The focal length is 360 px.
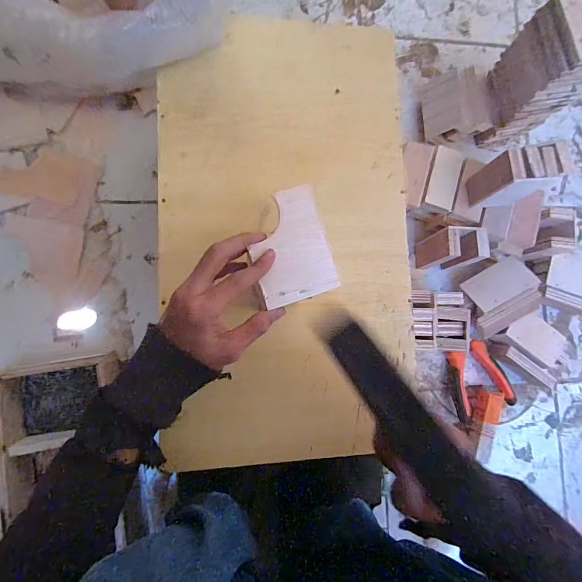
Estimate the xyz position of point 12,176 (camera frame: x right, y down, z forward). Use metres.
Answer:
(-0.390, -0.160, 0.499)

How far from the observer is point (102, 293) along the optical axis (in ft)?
1.675

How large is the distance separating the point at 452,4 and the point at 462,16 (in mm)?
27

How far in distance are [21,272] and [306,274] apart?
1.401 ft

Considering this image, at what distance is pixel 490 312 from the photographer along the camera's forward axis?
521mm

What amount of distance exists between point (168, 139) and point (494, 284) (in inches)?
19.57

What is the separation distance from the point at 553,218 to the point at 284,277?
17.80 inches

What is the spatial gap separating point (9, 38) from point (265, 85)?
26.5 centimetres

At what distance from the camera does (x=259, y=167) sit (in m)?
0.429

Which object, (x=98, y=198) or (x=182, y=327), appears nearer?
(x=182, y=327)

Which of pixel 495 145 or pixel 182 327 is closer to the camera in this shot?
pixel 182 327

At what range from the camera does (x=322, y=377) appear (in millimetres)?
416

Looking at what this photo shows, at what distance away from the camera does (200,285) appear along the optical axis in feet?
0.964

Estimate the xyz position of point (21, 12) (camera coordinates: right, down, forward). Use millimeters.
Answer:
(-266, -275, 352)

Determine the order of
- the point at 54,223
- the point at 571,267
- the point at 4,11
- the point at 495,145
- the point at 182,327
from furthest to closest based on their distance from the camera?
1. the point at 495,145
2. the point at 571,267
3. the point at 54,223
4. the point at 4,11
5. the point at 182,327

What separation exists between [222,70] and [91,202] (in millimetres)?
262

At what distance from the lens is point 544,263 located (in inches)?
22.37

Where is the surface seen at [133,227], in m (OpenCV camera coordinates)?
(-0.237, -0.095, 0.537)

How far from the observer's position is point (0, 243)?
495 millimetres

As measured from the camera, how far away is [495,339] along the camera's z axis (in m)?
0.556

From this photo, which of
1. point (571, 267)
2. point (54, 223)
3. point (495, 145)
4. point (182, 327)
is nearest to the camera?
point (182, 327)

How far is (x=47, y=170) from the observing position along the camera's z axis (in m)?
0.502

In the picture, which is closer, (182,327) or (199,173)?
(182,327)
